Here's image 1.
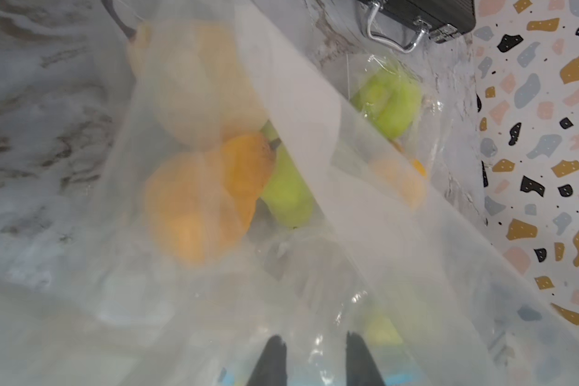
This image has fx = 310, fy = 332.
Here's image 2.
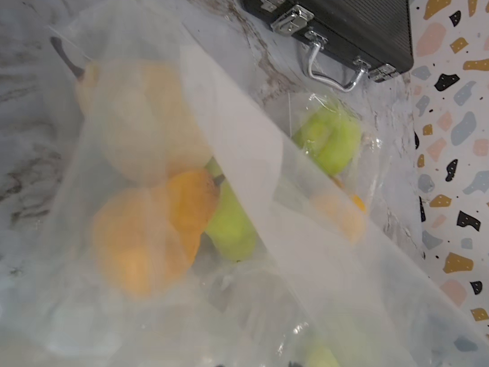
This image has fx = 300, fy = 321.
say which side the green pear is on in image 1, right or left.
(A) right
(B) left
A
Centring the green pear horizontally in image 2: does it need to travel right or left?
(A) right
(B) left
B
